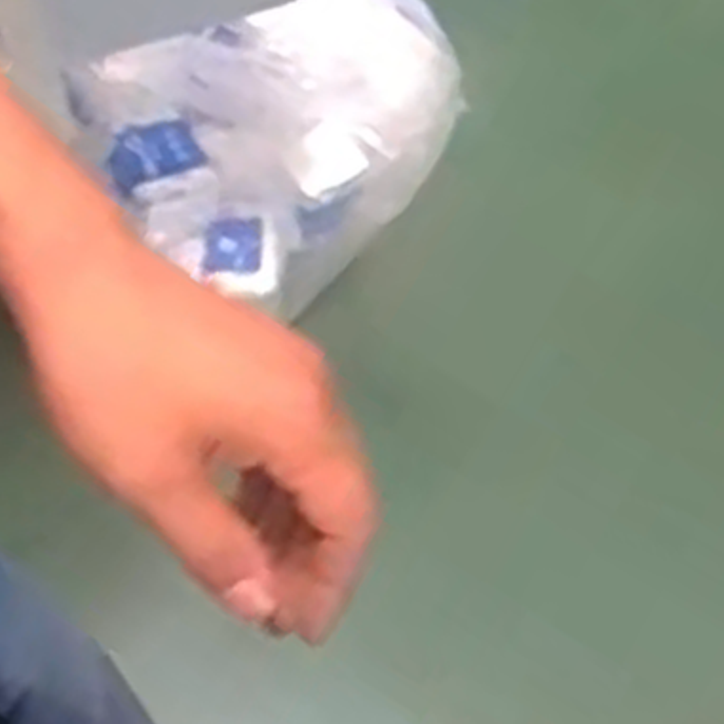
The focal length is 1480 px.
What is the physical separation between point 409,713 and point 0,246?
1.361m

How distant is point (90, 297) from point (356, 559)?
126 mm

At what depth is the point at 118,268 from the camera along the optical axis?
47.4 cm

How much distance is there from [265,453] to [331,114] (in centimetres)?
127.0

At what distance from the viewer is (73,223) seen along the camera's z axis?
47.0 centimetres

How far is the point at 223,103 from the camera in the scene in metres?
1.677

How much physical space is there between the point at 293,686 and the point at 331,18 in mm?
770

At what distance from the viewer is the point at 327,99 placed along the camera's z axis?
1.713m

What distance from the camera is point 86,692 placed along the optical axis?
0.862 m

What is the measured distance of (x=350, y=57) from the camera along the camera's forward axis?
1749 mm

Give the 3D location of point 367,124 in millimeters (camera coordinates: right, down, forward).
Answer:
(6, -276, 1712)

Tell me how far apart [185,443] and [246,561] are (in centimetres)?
4.6

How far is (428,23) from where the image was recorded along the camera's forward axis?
177.6 cm

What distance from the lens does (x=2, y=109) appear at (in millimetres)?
470

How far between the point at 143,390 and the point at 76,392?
2.0 cm

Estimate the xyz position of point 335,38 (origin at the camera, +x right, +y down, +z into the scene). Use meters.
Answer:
(-0.033, -0.386, 1.752)

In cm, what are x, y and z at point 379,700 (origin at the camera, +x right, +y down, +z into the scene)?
(2.3, 37.4, 172.8)

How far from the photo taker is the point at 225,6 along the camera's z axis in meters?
1.309
